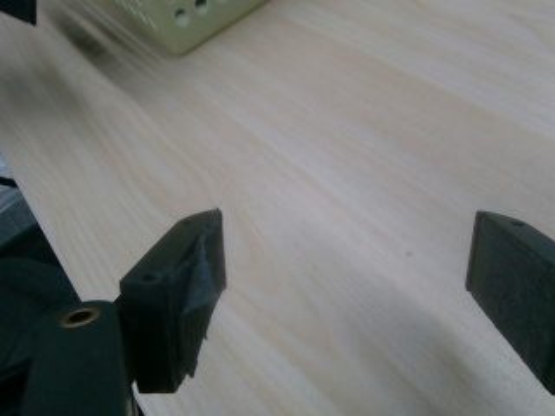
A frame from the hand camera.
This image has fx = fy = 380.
Q: does the point at [458, 248] sit further than 8 inches away from the lens
(yes/no)
A: No
Q: depth of the point at [9, 163]
No need to be exact.
A: 9 inches
Q: i need the depth for the point at [78, 273]
No need to be exact.
A: 7 inches
Q: Could you figure out which of the point at [366, 354] and the point at [425, 170] is farther away?
A: The point at [425, 170]
Q: Tell me how far into the scene the point at [547, 177] sits, measured from the camera. No need to be exact.
A: 6 inches
Q: Camera-to-point at [30, 63] range? No need to be exact.
A: 12 inches
